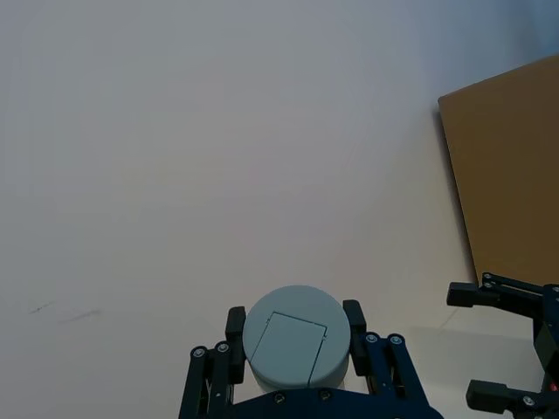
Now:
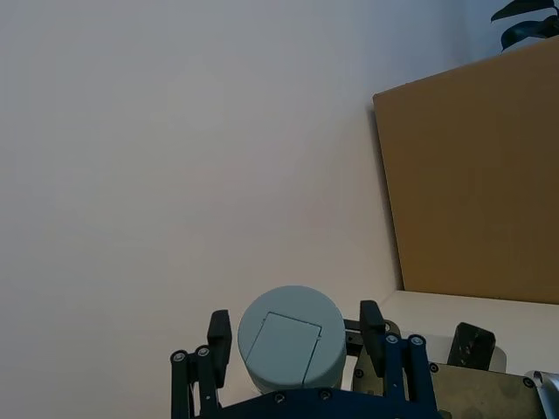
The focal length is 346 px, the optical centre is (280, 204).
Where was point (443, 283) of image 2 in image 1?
hidden
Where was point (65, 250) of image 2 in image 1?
[180, 262]
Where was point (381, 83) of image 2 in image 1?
[445, 85]
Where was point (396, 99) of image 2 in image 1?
[464, 101]
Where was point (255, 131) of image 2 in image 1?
[330, 145]
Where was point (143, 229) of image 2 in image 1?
[240, 241]
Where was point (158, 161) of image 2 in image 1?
[249, 179]
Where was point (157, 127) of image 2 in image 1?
[247, 149]
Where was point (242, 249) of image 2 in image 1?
[324, 257]
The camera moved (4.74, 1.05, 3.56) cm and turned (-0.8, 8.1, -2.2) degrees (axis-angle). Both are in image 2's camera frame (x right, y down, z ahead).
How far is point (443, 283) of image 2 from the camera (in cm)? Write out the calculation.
Match in image 1: hidden, so can't triangulate
Depth by eye ≈ 84.5 cm
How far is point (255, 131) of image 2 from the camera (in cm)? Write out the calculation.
Match in image 1: (330, 145)
Lens distortion: small
With the camera's turn undone = (330, 145) rotated by (0.8, -8.1, 2.2) degrees = (283, 142)
Parallax in x = 283 - 255 = 28 px
Pixels from centre = 283 - 280 = 3 px
Depth = (focal length · move right - pixels from centre · move ahead) / parallax = (346 · 4.74 - 3 · 3.56) / 28 = (1640.04 - 10.68) / 28 = 1629.36 / 28 = 58.2 cm
